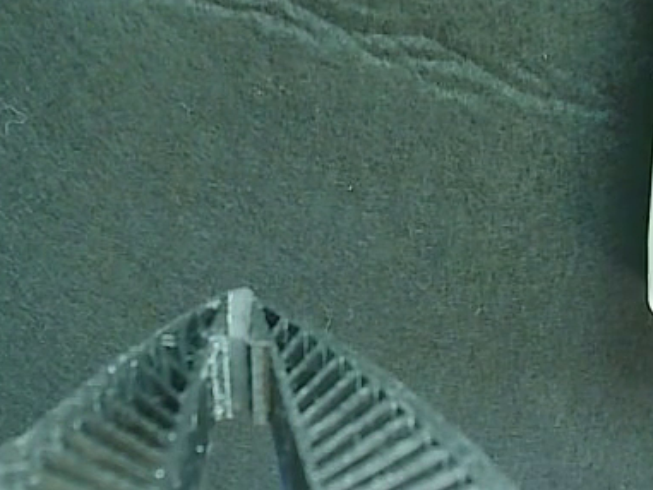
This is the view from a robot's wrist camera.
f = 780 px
The actual distance between the spot at pixel (47, 134) and the spot at pixel (319, 302) is close to 9 centimeters.
Depth comparison of the spot at pixel (290, 355) and the spot at pixel (602, 256): the farther is the spot at pixel (602, 256).
The spot at pixel (415, 119) lies at roughly 22 centimeters from the camera.
